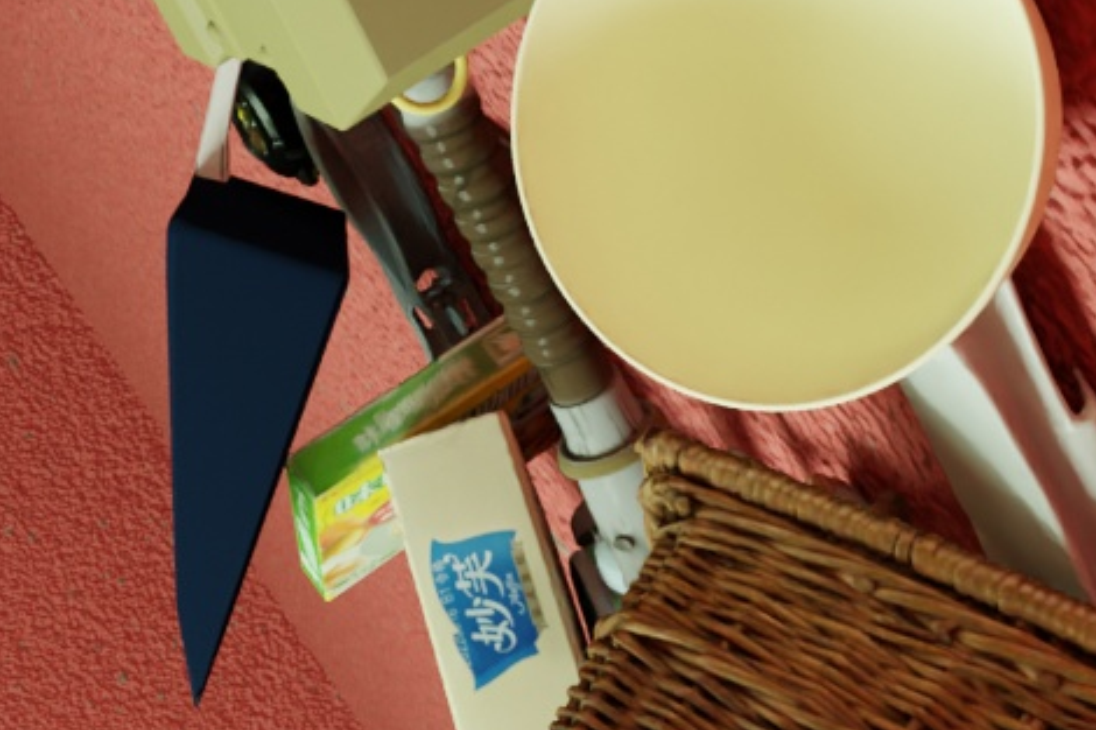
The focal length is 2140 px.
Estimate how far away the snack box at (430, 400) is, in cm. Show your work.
Edges: (296, 539), (533, 369)
Real span: about 12.6 cm
Apparent span = sqrt((533 - 296)^2 + (539 - 369)^2) = 292 px
Depth = focal length * real span / apparent span = 2140 * 12.6 / 292 = 92.3 cm
